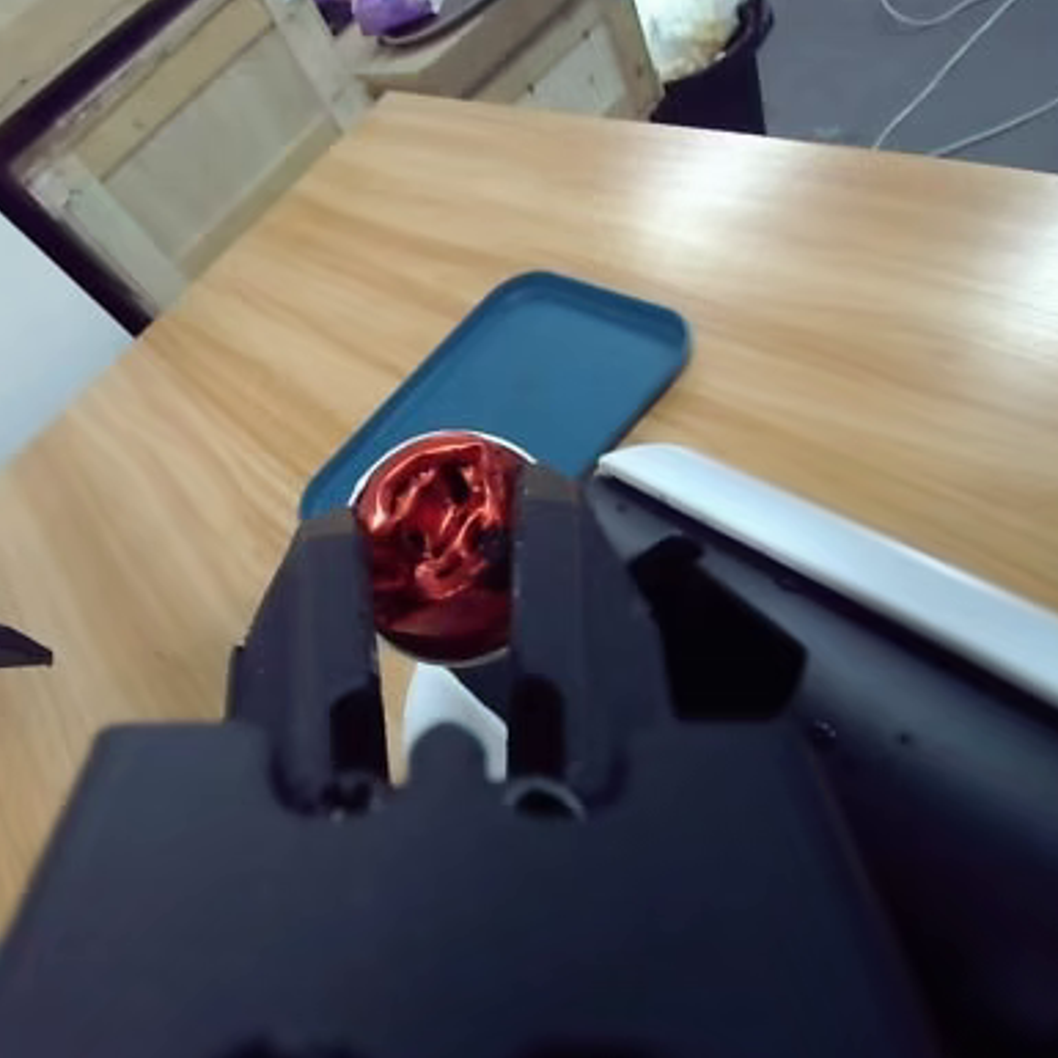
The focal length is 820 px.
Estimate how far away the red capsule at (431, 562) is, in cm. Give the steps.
Real span ≈ 3.3 cm
Edges: (419, 657), (448, 431)
Apparent span = sqrt((448 - 419)^2 + (657 - 431)^2) = 228 px
Distance = focal length * real span / apparent span = 820 * 3.3 / 228 = 11.9 cm
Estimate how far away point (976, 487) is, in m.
0.348
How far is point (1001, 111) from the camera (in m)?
1.484
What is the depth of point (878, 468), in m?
0.375
